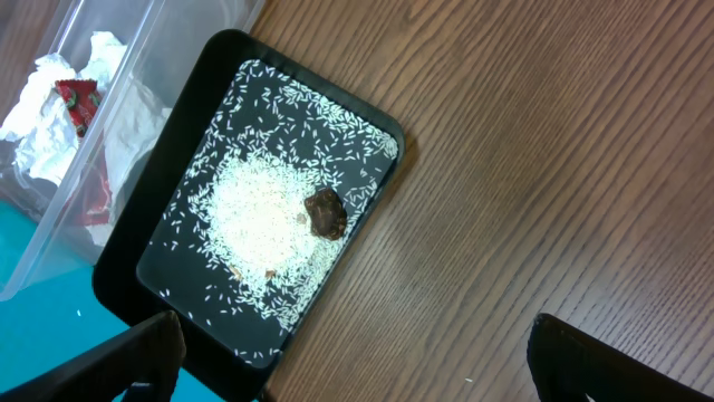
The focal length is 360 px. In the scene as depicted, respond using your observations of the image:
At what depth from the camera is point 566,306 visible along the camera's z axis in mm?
286

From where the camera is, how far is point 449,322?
0.30m

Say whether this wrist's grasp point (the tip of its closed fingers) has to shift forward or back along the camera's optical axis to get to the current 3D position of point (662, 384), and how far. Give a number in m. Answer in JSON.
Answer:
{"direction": "back", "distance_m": 0.036}

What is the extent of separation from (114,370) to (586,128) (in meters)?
0.32

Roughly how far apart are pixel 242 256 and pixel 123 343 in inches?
10.66

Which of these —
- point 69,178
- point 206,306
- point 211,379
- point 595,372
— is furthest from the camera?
point 206,306

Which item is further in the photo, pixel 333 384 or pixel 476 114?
pixel 333 384

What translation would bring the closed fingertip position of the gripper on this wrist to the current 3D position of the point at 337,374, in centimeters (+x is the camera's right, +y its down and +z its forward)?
(-1.5, 12.4, 23.2)

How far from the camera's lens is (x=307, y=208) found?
1.031 ft

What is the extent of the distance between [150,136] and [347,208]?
0.18m

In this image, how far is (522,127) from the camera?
288mm

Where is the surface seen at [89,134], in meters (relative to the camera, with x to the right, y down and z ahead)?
(-0.195, -0.048, 0.264)

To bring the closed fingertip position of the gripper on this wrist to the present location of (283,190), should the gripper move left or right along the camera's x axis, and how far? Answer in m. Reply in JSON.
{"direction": "left", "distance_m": 0.063}

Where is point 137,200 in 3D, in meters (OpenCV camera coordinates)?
(-0.194, 0.001, 0.323)

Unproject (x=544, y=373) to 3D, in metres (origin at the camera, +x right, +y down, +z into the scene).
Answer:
(0.046, 0.042, 0.087)

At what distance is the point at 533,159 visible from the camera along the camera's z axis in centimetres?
28.7

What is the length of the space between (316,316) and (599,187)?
0.845 ft

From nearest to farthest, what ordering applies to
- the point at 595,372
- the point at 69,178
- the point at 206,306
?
the point at 595,372
the point at 69,178
the point at 206,306

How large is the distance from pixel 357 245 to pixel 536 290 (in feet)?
0.49

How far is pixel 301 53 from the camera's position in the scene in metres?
0.32

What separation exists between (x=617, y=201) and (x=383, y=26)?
0.23 metres

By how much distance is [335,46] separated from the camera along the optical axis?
31.5 cm

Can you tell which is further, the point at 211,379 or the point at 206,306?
the point at 206,306

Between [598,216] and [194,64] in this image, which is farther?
[194,64]

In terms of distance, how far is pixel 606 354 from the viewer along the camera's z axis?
0.227ft

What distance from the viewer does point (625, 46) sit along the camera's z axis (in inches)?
10.67

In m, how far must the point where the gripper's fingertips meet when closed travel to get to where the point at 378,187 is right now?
0.22
